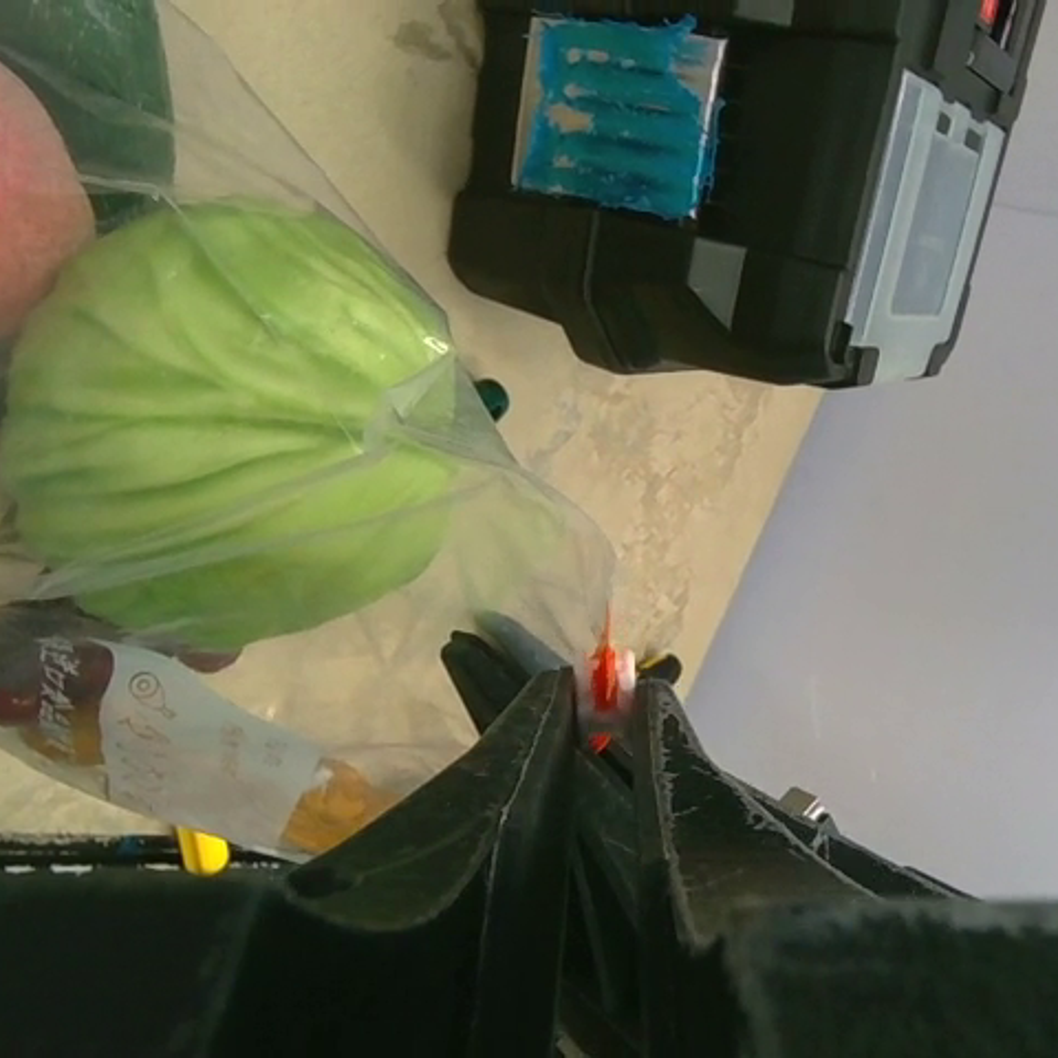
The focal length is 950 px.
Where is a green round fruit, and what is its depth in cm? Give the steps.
Pixel: (230, 486)
Endpoints: (223, 649), (234, 202)
Apparent span = sqrt((234 - 223)^2 + (649 - 202)^2) = 447 px
Real span: about 9.0 cm
Depth = focal length * real span / apparent span = 950 * 9.0 / 447 = 19.1 cm
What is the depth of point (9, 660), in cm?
19.7
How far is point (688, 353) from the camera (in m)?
0.404
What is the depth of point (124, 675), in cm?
19.3
